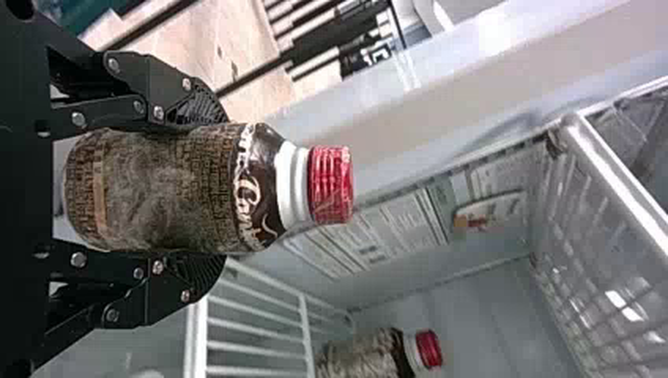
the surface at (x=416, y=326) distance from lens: 50.6cm
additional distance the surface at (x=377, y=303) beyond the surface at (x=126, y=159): 39.5cm
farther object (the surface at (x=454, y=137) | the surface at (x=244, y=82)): the surface at (x=244, y=82)
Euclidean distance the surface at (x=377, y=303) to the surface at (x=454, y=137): 36.0cm
